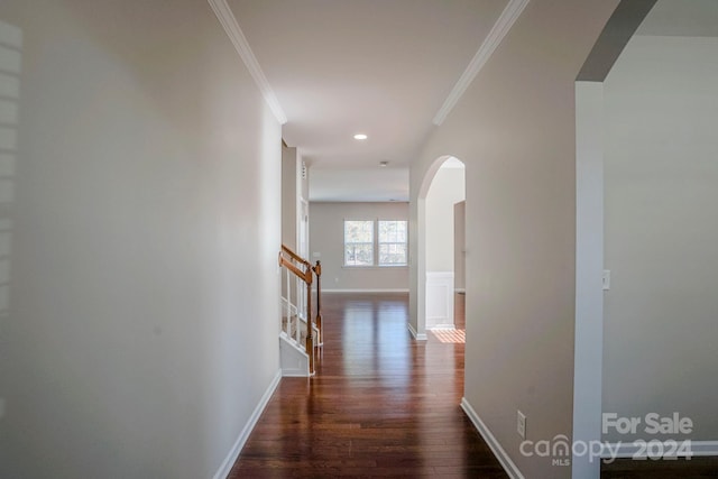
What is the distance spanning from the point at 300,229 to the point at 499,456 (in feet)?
11.4

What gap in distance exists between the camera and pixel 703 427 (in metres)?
2.16

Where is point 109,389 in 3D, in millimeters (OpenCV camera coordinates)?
(-726, 437, 1046)

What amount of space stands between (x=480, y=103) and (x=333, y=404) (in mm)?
2556

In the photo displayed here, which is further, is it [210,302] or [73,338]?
[210,302]

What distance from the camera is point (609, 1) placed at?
119 cm

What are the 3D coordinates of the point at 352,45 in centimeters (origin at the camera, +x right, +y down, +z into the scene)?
(-4, -121, 225)

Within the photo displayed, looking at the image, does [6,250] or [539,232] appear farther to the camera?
[539,232]

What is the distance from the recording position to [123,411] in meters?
1.11

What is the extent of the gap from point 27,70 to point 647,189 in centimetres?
278

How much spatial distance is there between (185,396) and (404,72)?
7.95ft

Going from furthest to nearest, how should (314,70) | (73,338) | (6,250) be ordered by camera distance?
1. (314,70)
2. (73,338)
3. (6,250)

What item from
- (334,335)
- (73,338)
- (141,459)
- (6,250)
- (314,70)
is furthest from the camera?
(334,335)

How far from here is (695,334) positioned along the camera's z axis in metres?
2.13

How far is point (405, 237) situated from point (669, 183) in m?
8.82

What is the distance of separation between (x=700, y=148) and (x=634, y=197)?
1.64ft

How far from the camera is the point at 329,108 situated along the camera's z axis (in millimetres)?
3312

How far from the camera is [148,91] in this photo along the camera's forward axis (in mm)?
1235

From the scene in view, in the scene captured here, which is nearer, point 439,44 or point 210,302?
point 210,302

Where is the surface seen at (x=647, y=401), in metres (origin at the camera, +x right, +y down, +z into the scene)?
(1.71, 0.96, 2.13)

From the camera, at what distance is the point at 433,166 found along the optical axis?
4078 mm

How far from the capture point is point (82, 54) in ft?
3.05

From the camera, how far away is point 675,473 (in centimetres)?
202
